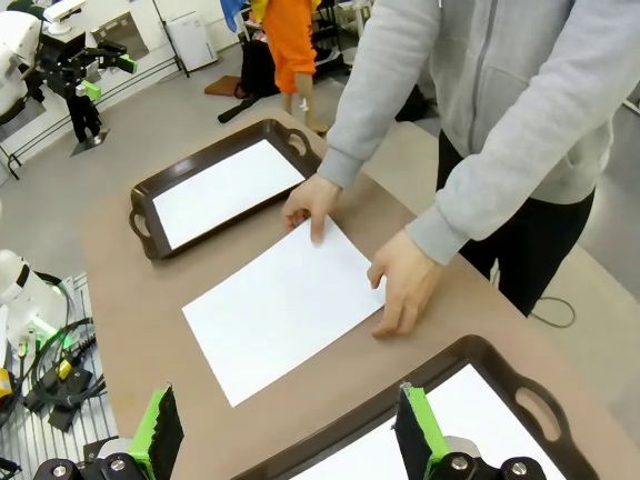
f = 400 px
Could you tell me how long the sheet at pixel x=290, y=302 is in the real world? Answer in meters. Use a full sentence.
The estimate for the length of the sheet at pixel x=290, y=302 is 0.295 meters.

